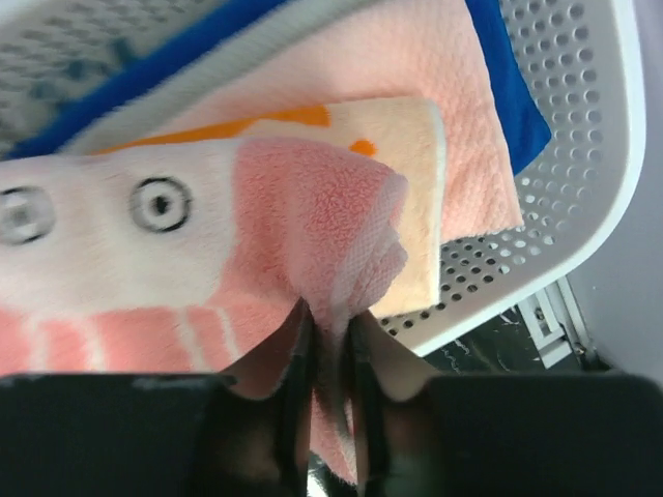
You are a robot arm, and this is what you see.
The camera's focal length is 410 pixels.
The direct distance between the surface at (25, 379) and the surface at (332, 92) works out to 169 mm.
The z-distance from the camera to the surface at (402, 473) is 51 mm.
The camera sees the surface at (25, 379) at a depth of 34 mm.
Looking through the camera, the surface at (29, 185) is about 142 mm away.
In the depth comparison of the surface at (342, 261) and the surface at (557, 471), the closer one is the surface at (557, 471).
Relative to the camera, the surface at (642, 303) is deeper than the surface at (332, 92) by 148 mm.
